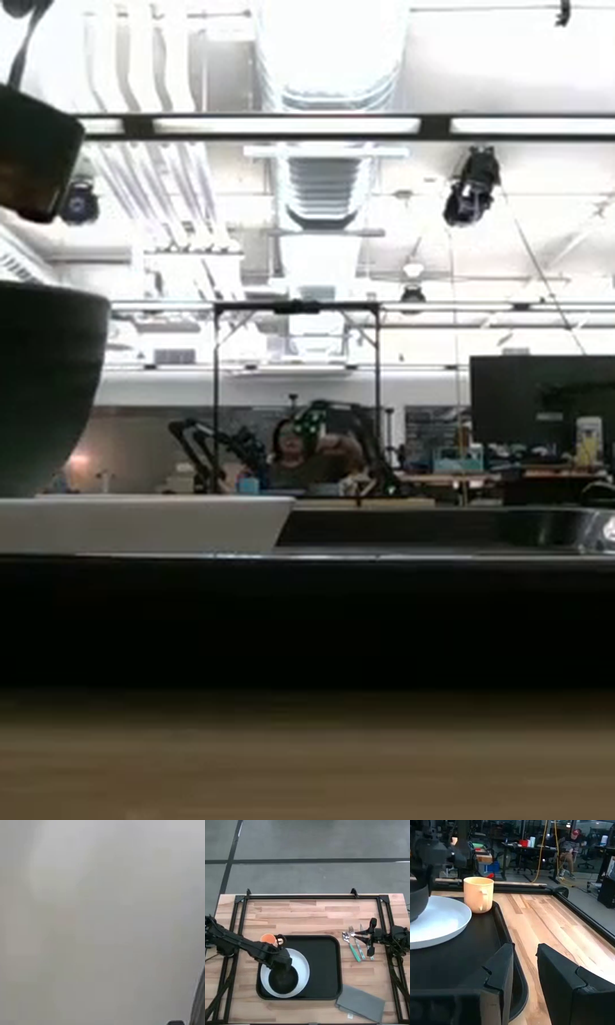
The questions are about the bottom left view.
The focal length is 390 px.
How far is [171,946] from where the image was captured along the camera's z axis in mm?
179

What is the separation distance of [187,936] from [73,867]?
60mm

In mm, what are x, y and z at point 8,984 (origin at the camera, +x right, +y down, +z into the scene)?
(-40, 27, 174)

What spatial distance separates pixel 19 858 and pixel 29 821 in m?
0.016

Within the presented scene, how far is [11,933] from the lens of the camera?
0.174 m

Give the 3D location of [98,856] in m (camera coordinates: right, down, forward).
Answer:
(-0.001, -0.028, 0.175)

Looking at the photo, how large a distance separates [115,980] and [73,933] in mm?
29

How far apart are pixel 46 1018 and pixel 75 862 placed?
71 millimetres

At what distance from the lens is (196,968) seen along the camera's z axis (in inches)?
7.08

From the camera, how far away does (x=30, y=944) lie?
176mm

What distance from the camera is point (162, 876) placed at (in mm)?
175

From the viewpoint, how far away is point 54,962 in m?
0.179

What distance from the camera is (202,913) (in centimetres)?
17.7

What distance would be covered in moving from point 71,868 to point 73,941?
3.2cm

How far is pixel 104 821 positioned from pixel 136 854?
0.019 meters

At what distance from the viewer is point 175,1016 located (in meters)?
0.183

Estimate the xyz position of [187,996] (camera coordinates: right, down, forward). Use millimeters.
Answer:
(41, 36, 181)

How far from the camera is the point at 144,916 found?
0.177 meters
